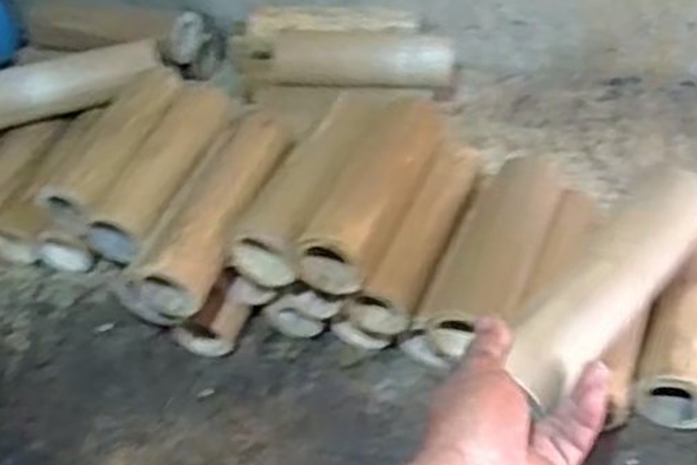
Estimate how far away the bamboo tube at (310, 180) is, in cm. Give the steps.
Opposite edges: (344, 93), (251, 286)
True span ≈ 17.0 cm
Span in the image = √((344 − 251)² + (286 − 93)²) = 214 px
Focal length ≈ 880 px
Depth = focal length × true span / span in the image = 880 × 17.0 / 214 = 69.9 cm
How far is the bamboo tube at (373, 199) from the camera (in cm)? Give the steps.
Opposite edges: (428, 102), (315, 290)
True span ≈ 16.8 cm
Span in the image = √((428 − 315)² + (290 − 102)²) = 219 px
Depth = focal length × true span / span in the image = 880 × 16.8 / 219 = 67.5 cm
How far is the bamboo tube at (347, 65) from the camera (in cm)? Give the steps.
Opposite edges: (238, 55), (456, 62)
True span ≈ 22.5 cm
Span in the image = √((456 − 238)² + (62 − 55)²) = 218 px
Depth = focal length × true span / span in the image = 880 × 22.5 / 218 = 90.8 cm
